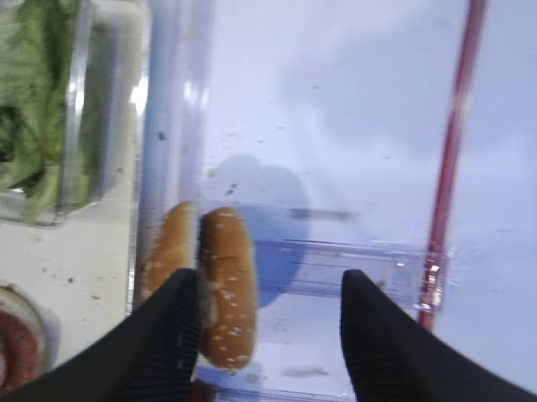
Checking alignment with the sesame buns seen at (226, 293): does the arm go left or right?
The sesame buns seen at (226, 293) lie to the gripper's left.
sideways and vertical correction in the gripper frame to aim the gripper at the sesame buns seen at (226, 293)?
Aligning the claw with the sesame buns seen at (226, 293) in the end effector's frame takes 21 millimetres left and 47 millimetres down.
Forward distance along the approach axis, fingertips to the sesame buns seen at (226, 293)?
Along where the gripper points, the separation between its tips and the sesame buns seen at (226, 293) is 69 millimetres.
